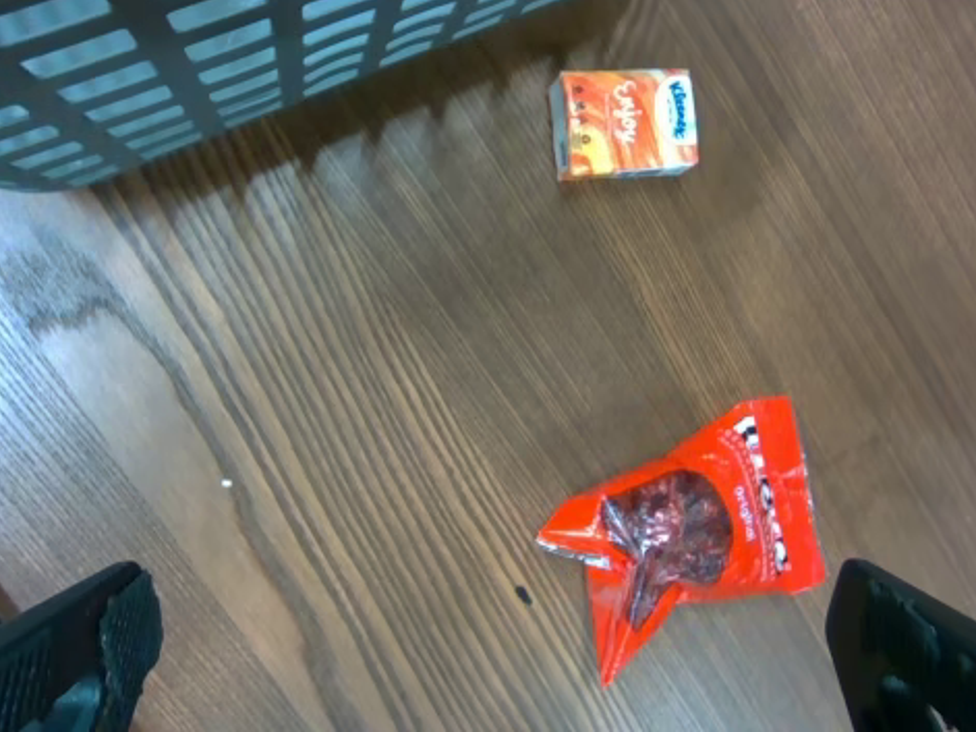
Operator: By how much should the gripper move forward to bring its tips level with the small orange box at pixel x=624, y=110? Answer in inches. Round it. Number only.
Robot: 12
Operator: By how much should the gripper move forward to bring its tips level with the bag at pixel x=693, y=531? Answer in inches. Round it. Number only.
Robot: 8
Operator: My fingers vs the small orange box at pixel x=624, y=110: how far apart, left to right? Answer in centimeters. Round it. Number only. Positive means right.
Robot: 7
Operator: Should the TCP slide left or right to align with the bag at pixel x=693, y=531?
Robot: right
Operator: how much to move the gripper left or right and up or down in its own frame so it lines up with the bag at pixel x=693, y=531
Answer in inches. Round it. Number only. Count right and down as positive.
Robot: 4, 6
